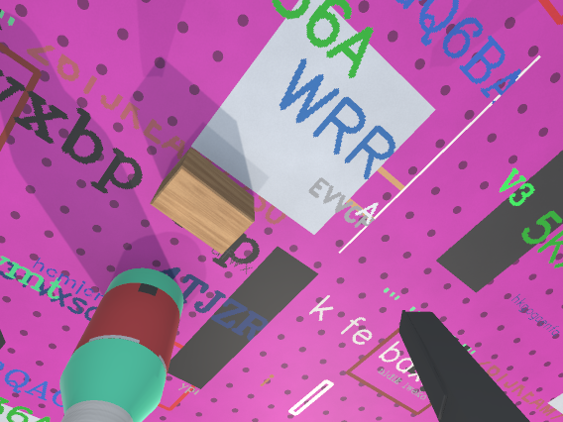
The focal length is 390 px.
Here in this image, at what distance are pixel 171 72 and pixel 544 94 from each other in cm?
19.1

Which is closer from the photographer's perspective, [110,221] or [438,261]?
[110,221]

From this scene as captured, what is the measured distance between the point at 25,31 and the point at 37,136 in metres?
0.05

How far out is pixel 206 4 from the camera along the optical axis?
17.7 cm

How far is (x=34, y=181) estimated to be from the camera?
0.21 meters

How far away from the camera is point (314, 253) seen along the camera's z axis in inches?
9.43

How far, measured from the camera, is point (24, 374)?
0.878 feet

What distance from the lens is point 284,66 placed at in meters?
0.19

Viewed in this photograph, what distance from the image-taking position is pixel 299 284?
24.9cm

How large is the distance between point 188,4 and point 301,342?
0.708ft

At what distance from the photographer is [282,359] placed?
0.909 feet

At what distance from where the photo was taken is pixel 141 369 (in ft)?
0.58

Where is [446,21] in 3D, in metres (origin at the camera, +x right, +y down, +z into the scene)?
(0.078, -0.090, 0.187)

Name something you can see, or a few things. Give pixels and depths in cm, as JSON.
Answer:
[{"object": "bottle", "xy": [119, 364], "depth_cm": 17.3}, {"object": "block", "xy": [205, 201], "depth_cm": 18.6}]

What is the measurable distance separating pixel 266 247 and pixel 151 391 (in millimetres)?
99

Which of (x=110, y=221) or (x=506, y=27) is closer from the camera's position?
(x=506, y=27)

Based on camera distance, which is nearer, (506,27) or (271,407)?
(506,27)

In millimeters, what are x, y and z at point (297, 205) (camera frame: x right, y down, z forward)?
(9, -3, 224)
